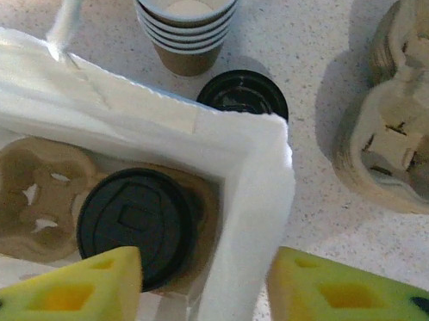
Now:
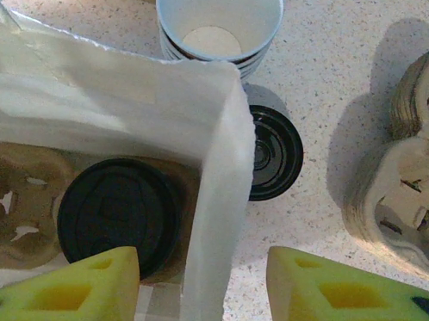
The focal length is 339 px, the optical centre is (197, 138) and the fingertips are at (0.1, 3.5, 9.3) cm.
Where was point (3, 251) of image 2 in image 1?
[22, 242]
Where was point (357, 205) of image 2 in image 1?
[343, 152]
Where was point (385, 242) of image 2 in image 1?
[373, 181]
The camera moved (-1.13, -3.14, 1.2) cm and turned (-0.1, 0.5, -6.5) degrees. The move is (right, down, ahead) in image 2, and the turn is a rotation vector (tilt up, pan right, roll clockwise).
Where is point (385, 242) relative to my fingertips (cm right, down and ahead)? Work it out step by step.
Same point in image 1: (373, 181)
Lens distortion: small
Corrected for the turn = (373, 181) rotated by (0.1, -0.5, 6.5) degrees = (363, 200)
Disparity in y = 200 - 242 = -42 px
Pixels from centre = 200 - 138 = 62 px
Depth = (focal length × move down - pixels from centre × move ahead) / disparity = (339 × (-3.14) - 62 × 1.2) / (-42) = (-1064.46 - 74.4) / (-42) = -1138.86 / (-42) = 27.1 cm
Right of the camera ≈ 15.2 cm
Down from the camera ≈ 8.5 cm
Offset = (right, down, depth) - fingertips = (15.2, 8.5, 27.1) - (0.1, 3.5, 9.3) = (15.1, 5.0, 17.8) cm
Between the fingers? no
